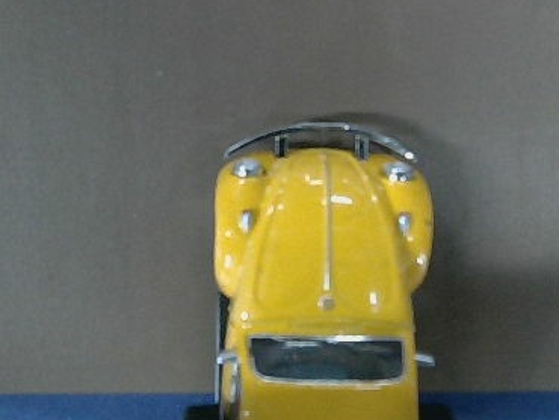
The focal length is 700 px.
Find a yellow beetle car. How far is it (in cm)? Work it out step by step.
Location: (324, 216)
Edge pixels: (221, 336), (413, 336)
Apparent span = 413 − 221 = 192 px
True span ≈ 3.9 cm
Depth = focal length × true span / apparent span = 700 × 3.9 / 192 = 14.2 cm
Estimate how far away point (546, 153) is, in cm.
17.1
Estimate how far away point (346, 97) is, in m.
0.170
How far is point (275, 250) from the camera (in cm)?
14.3
